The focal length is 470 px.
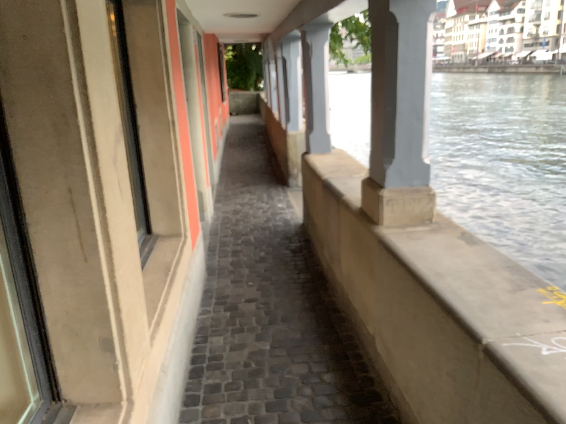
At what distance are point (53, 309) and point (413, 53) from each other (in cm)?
183

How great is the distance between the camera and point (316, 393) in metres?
2.26

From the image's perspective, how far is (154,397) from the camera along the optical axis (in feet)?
5.57

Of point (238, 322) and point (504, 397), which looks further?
point (238, 322)

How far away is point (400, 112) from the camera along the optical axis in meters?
2.26

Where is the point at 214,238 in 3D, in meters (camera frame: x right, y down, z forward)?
(-0.61, 0.25, 4.57)

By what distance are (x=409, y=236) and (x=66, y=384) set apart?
153 centimetres

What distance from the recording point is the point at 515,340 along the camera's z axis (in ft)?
4.44

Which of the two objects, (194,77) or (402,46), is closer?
(402,46)

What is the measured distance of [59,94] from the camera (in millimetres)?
1221

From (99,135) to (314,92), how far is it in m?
3.31

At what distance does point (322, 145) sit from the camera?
176 inches

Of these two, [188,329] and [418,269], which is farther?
[188,329]

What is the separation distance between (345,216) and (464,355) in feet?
4.97

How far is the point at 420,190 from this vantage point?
94.1 inches

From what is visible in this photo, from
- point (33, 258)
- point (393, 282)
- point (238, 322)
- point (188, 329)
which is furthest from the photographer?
point (238, 322)

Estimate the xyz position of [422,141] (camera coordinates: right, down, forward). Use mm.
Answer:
(708, -349, 2334)

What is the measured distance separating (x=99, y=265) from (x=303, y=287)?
7.32 feet

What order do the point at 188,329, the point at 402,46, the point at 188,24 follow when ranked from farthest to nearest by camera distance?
1. the point at 188,24
2. the point at 188,329
3. the point at 402,46

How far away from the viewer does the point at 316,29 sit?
4.18 metres

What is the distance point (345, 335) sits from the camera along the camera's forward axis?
280cm

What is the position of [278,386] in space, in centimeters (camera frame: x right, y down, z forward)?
(0, 85, 231)

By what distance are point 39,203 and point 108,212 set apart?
0.18 metres
